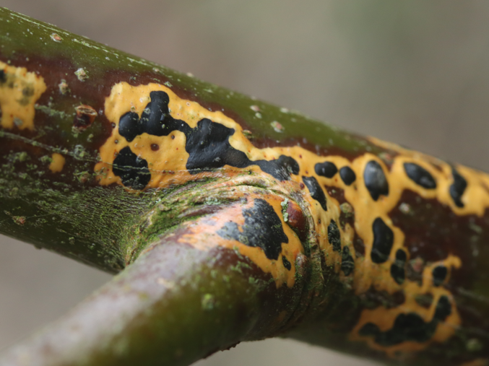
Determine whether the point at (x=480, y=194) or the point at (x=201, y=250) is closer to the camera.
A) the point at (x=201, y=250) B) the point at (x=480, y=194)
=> A
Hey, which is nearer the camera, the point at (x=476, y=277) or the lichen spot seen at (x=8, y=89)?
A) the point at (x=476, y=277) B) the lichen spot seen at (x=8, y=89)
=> B
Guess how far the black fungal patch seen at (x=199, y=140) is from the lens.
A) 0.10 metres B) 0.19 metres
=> A
